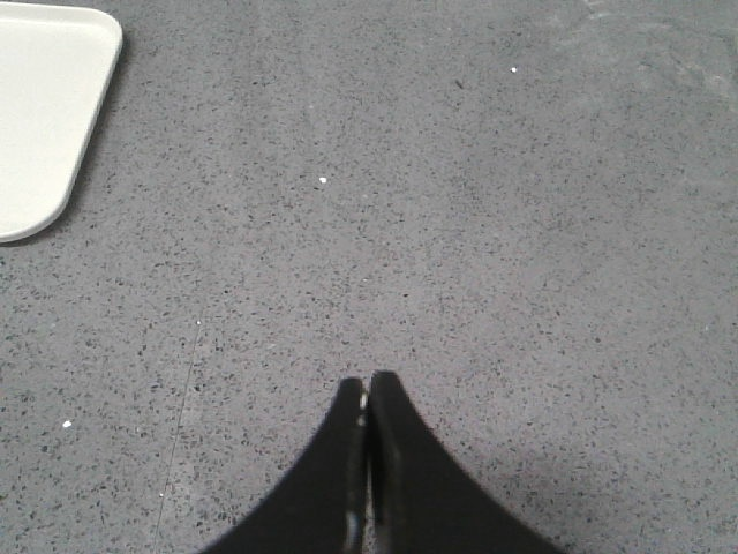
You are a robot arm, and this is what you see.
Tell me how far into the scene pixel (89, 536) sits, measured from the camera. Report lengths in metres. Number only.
0.262
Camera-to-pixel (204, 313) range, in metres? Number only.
0.328
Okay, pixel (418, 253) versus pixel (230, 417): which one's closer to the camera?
pixel (230, 417)
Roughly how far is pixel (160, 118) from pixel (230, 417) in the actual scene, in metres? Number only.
0.228
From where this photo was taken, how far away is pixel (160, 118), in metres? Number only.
0.408
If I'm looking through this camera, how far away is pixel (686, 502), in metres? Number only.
0.297
